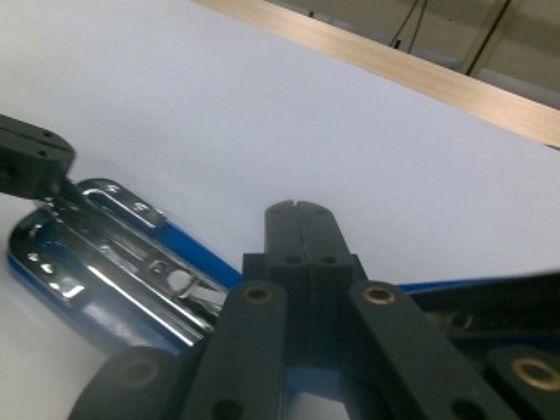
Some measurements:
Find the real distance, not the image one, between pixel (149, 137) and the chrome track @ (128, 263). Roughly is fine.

10 cm

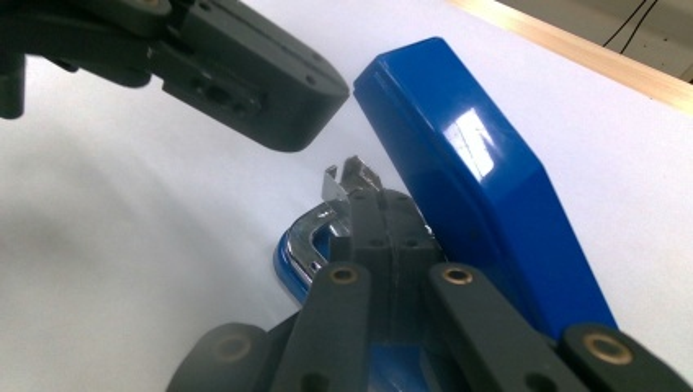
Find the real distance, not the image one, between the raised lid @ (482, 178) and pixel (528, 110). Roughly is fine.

16 cm

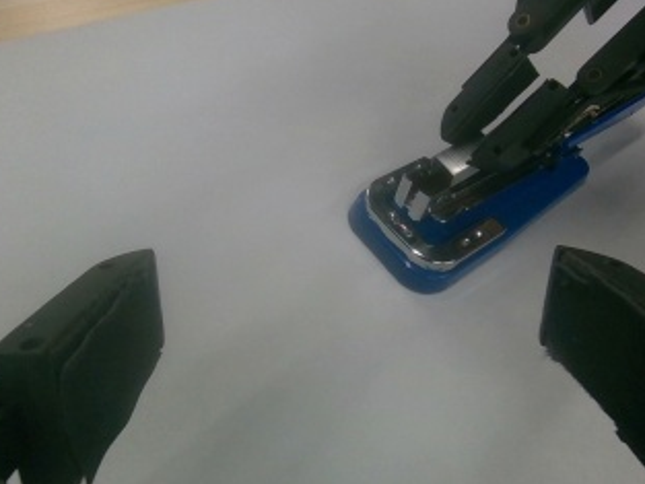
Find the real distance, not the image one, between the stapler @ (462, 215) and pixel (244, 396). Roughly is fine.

12 cm

